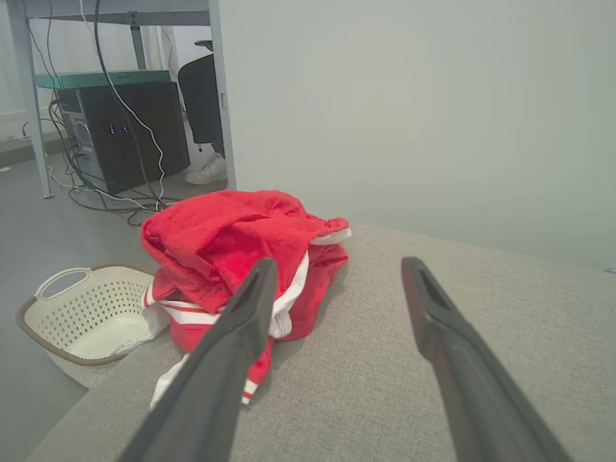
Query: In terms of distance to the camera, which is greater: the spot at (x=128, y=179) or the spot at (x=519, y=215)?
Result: The spot at (x=128, y=179)
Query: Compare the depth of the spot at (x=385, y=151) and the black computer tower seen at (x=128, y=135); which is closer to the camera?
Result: The spot at (x=385, y=151)
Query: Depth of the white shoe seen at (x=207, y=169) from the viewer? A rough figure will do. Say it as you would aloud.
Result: Seventy inches
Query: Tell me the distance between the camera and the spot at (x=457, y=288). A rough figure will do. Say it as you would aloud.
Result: Thirteen inches
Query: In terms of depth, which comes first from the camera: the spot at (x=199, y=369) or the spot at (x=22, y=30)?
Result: The spot at (x=199, y=369)
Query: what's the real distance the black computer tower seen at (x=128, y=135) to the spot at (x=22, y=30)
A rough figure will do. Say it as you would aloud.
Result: Twenty inches
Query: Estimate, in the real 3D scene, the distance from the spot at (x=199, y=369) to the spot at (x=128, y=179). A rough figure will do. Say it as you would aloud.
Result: Seventy inches
